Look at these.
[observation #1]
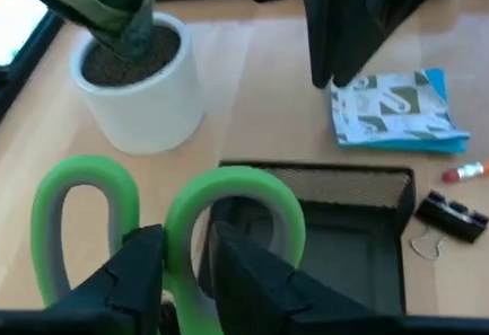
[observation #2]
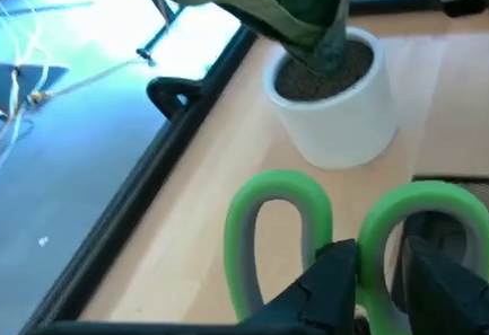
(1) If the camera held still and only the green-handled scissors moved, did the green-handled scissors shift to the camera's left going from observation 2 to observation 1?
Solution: Yes.
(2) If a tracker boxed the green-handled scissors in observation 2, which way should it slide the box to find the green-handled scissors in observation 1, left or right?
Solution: Left.
